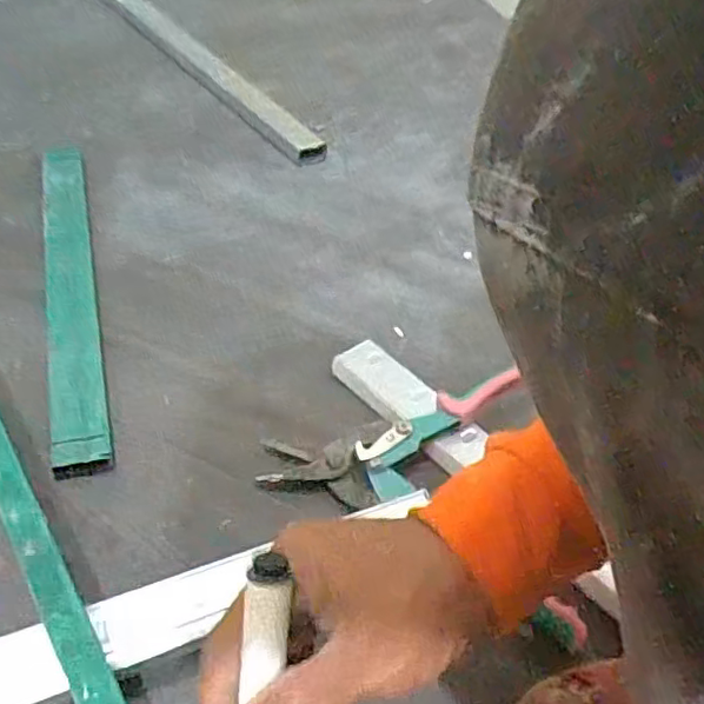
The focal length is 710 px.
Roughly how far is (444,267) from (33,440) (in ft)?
1.340

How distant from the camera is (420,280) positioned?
0.689 m

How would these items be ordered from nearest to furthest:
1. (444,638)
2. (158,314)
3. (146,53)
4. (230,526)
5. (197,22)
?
1. (444,638)
2. (230,526)
3. (158,314)
4. (146,53)
5. (197,22)

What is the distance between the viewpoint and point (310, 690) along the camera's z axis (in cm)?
24.7

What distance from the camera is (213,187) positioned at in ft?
2.566

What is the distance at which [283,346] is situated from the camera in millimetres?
604

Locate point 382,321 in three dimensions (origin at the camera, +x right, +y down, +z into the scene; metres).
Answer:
(0.027, -0.027, 0.639)

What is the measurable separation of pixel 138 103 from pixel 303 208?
287 mm

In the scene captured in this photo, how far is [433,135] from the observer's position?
35.32 inches

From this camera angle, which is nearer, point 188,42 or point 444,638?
point 444,638

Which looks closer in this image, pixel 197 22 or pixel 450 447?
pixel 450 447

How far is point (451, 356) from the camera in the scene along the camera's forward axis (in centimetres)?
61.4

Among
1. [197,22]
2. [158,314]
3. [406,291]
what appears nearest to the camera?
[158,314]

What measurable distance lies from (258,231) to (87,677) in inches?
19.07

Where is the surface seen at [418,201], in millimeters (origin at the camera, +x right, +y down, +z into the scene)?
(74, -168, 794)

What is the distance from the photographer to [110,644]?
37.1 centimetres

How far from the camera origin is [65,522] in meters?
0.461

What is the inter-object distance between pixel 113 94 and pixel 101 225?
26.2 centimetres

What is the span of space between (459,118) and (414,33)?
260 mm

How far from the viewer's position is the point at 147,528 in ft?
1.546

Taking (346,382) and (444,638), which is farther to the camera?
(346,382)

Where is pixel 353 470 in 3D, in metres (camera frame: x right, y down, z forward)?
(0.001, 0.081, 0.489)

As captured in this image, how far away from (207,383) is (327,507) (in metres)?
0.150
